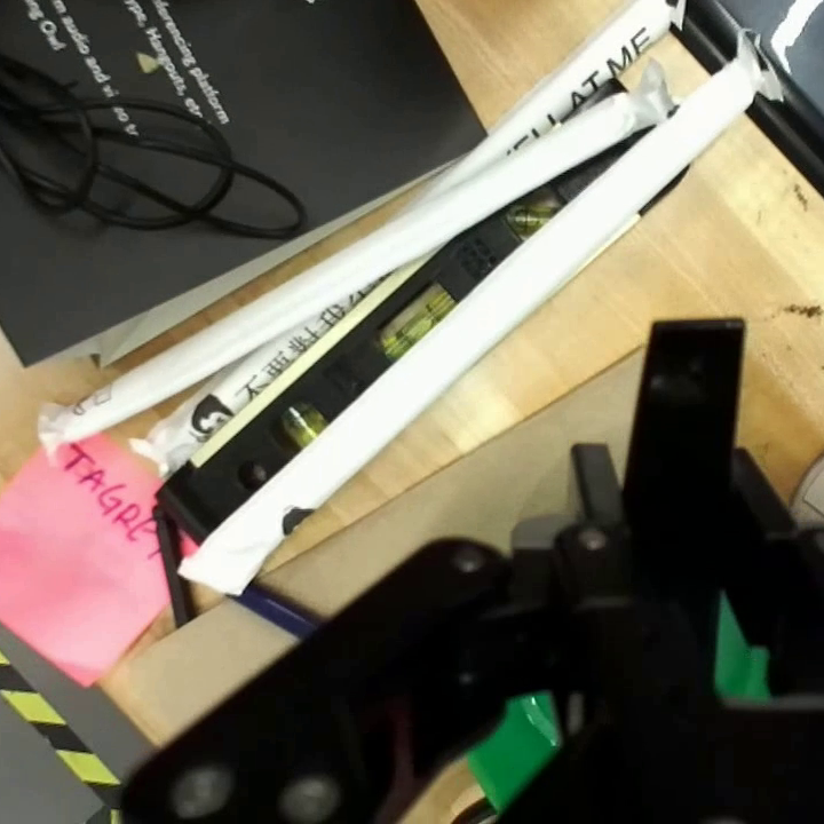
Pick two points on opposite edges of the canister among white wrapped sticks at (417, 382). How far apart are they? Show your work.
Actual size: about 25.2 cm
Opposite edges: (203, 584), (757, 64)
Size in the image = sqrt((757 - 203)^2 + (584 - 64)^2) = 760 px
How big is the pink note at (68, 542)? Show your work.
Actual size: about 7.6 cm
Opposite edges: (7, 484), (153, 622)
Size in the image = sqrt((153 - 7)^2 + (622 - 484)^2) = 201 px
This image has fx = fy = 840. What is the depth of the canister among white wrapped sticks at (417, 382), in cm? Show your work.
Distance from the camera = focal length * actual size / size in the image = 840 * 25.2 / 760 = 27.9 cm
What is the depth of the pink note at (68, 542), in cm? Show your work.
Distance from the camera = focal length * actual size / size in the image = 840 * 7.6 / 201 = 31.8 cm
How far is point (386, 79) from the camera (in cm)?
29.1
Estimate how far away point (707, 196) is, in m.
0.30
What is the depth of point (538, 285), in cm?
27.4
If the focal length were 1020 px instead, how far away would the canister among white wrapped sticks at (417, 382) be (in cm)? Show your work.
Distance from the camera = focal length * actual size / size in the image = 1020 * 25.2 / 760 = 33.8 cm
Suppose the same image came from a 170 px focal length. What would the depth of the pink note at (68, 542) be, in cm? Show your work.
Distance from the camera = focal length * actual size / size in the image = 170 * 7.6 / 201 = 6.4 cm
